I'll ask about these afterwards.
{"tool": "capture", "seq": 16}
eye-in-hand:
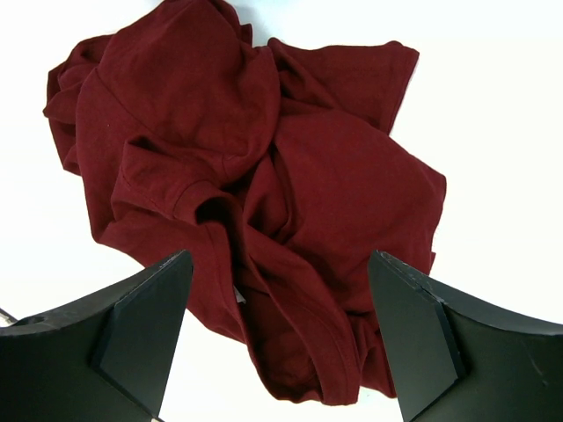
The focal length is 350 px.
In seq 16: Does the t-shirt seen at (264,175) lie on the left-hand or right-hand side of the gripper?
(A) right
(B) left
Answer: B
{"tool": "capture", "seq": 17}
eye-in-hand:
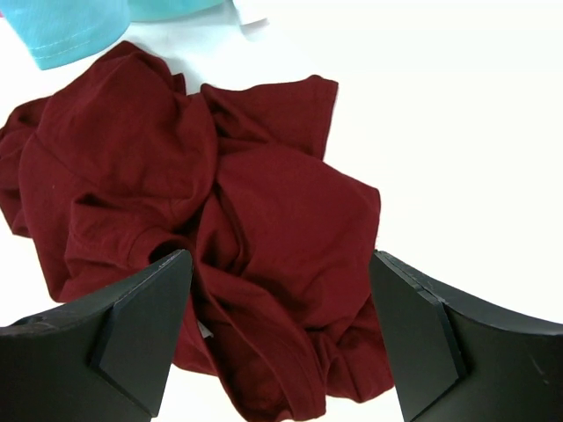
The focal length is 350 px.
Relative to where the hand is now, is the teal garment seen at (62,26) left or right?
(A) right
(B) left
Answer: B
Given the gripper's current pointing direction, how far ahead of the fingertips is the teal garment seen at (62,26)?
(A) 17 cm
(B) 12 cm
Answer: B
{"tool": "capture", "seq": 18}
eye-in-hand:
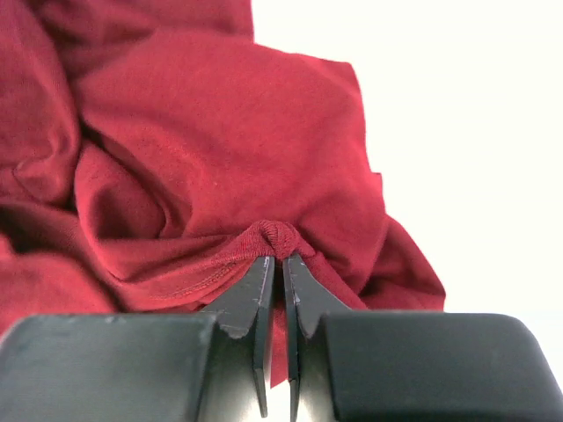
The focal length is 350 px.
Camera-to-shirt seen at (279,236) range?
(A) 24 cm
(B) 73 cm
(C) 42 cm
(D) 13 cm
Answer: D
